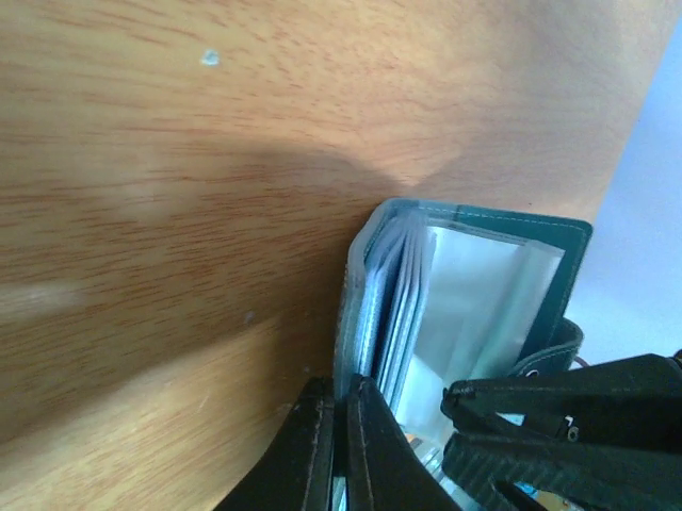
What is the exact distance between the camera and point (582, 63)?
25.8 centimetres

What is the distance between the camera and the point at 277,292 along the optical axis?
113 mm

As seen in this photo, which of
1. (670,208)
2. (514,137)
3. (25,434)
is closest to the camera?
(25,434)

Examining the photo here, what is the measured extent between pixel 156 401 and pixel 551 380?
125 mm

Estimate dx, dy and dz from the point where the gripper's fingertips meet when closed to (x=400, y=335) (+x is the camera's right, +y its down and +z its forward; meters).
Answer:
(0.018, -0.010, 0.026)

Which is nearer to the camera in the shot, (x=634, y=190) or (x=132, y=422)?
(x=132, y=422)

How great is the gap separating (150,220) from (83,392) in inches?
1.41

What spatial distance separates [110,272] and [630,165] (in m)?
0.684

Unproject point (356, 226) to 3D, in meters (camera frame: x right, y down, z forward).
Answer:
(0.006, -0.008, 0.131)

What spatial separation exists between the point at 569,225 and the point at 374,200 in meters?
0.071

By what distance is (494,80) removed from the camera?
0.555ft

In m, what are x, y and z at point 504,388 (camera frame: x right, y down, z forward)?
(0.057, 0.046, 0.142)

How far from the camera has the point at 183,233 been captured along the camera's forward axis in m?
0.084

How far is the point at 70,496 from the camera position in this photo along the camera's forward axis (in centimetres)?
8.6

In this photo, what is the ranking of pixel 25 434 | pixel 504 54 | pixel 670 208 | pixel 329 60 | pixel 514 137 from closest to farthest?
pixel 25 434 < pixel 329 60 < pixel 504 54 < pixel 514 137 < pixel 670 208

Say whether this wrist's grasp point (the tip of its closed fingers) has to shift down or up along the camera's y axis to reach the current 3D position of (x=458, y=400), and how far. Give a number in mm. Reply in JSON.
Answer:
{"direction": "down", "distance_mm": 19}

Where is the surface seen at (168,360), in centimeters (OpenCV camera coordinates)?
(-3.8, 2.4, 9.3)

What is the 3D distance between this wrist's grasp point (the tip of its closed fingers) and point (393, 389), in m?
0.038

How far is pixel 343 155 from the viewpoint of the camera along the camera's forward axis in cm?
11.3

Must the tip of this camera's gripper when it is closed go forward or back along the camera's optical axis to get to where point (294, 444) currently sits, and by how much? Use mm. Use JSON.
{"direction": "back", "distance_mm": 32}

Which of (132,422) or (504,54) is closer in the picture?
(132,422)

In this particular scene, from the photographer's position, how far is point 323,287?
0.129 m

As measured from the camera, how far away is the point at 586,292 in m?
0.659

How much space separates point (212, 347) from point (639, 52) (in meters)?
0.477

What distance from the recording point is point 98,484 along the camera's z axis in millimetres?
90

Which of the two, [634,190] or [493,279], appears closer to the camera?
[493,279]
